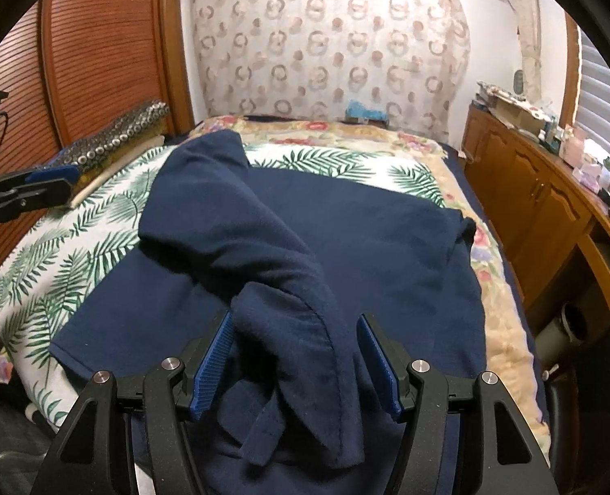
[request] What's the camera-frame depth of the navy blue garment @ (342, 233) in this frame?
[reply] 0.211 meters
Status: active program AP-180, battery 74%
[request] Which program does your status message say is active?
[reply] AP-180
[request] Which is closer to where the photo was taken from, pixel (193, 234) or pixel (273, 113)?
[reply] pixel (193, 234)
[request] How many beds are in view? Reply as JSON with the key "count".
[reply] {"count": 1}
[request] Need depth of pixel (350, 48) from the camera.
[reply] 1.471 meters
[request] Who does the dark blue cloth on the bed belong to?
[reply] Can't tell from the photo.
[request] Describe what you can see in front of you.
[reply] A rumpled navy blue cloth lies on a bed with leaf-patterned and floral bedding, with black gripper jaws in the foreground, a patterned curtain behind, and wooden furniture on both sides.
